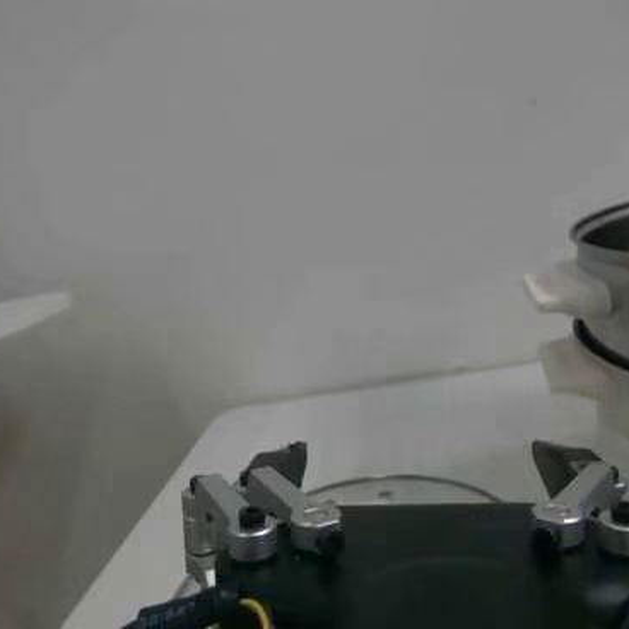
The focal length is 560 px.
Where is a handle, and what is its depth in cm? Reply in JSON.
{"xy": [566, 291], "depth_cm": 35.1}
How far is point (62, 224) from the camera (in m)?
0.72
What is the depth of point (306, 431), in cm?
66.8
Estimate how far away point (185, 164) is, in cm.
69.6
